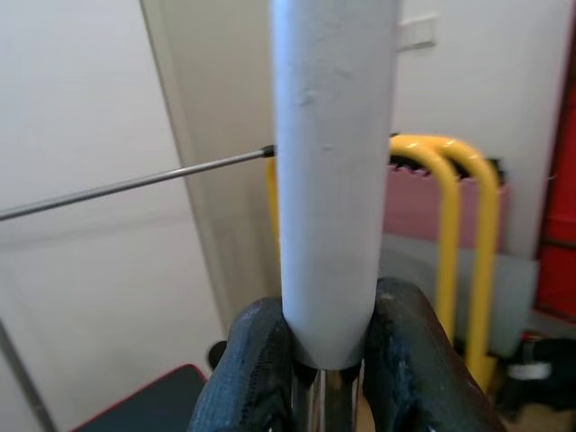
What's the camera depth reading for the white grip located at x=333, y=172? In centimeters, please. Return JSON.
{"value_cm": 6.4}

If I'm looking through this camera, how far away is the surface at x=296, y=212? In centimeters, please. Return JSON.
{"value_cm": 7.0}

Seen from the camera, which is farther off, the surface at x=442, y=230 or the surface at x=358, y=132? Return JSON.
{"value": "surface at x=442, y=230"}

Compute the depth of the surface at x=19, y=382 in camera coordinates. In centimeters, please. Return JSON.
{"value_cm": 78.1}

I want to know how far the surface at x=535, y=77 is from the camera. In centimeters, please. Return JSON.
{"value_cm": 85.1}

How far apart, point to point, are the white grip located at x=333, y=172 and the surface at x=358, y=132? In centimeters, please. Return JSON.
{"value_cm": 0.8}

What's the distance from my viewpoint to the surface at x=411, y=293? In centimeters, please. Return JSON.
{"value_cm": 8.0}

